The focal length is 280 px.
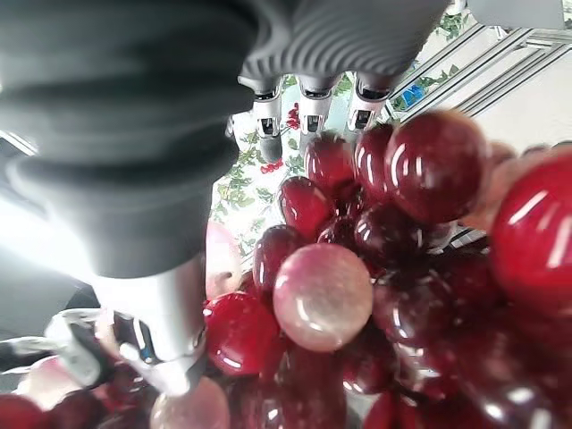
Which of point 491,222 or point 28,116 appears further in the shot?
point 491,222

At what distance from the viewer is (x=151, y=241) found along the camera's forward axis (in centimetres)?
7.2

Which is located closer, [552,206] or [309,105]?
[552,206]

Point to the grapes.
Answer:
(322, 296)

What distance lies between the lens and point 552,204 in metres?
0.062

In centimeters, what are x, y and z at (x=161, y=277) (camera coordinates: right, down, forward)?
(-3.1, 1.4, 7.9)

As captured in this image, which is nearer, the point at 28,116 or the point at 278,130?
the point at 28,116

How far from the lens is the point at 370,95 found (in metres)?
0.128

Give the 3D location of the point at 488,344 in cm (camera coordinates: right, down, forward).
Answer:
(6.2, 3.3, 8.1)

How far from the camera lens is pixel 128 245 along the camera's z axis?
7.1 cm

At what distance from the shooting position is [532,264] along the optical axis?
65 mm

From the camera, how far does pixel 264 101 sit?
5.64 inches

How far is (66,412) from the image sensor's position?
0.140m

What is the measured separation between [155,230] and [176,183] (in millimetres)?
15

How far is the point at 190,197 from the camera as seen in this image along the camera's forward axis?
2.76 inches

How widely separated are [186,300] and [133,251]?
2.4 cm

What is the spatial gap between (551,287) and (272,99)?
0.424 ft

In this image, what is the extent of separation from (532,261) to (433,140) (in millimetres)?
40
